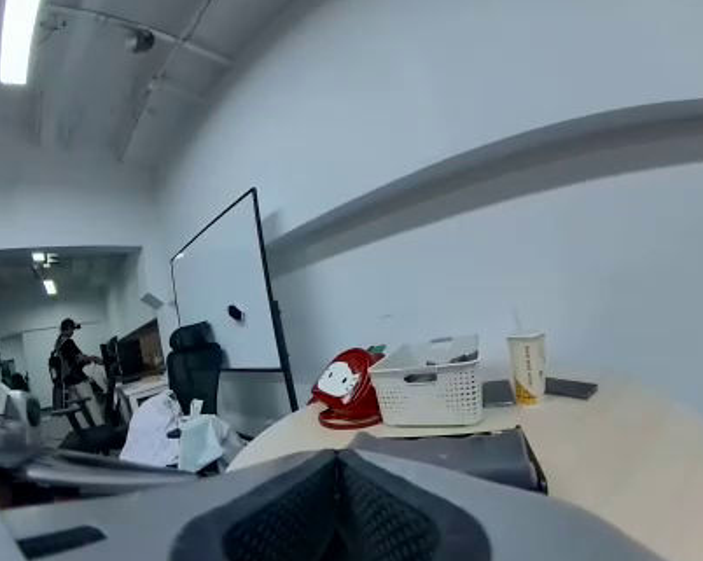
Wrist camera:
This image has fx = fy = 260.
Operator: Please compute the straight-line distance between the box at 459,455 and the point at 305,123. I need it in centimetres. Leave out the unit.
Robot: 143.9
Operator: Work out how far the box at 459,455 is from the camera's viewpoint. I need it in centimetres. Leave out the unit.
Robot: 27.1
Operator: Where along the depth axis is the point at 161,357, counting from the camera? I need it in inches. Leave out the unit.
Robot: 118.9
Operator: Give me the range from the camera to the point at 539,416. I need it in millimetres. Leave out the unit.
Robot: 433
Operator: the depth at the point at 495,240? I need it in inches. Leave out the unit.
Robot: 35.7
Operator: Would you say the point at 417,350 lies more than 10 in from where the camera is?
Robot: yes
